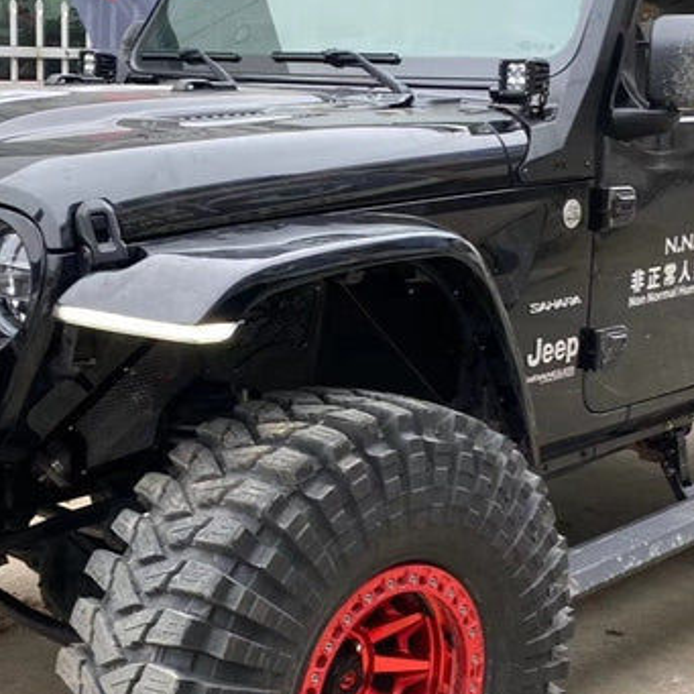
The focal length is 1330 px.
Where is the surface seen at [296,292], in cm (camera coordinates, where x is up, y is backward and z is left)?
(11, -267, 10)

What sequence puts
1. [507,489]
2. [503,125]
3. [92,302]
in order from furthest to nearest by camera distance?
[503,125] > [507,489] > [92,302]

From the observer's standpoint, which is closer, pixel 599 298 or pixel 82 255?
pixel 82 255

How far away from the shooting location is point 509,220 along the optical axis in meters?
3.13

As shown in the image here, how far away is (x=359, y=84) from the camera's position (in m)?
3.54

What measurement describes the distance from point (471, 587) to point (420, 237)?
696 millimetres

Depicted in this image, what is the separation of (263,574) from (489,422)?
101 centimetres

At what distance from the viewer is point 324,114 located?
3044 mm

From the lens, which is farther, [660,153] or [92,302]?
[660,153]

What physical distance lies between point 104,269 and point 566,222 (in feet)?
4.46

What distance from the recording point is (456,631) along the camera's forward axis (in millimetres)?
2641

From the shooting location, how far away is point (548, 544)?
2.77m

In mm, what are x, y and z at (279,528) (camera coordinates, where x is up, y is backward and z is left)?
(-310, -2266, 115)

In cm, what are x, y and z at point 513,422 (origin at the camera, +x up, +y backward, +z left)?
(-17, -311, -38)

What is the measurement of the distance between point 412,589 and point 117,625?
60 centimetres

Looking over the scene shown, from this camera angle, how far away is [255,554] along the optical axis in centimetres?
224

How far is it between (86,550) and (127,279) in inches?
33.4

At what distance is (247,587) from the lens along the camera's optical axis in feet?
7.28

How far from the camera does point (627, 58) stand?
3.38 m

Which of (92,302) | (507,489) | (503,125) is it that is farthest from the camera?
(503,125)

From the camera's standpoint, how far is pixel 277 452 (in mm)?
2360

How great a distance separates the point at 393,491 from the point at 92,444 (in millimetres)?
688
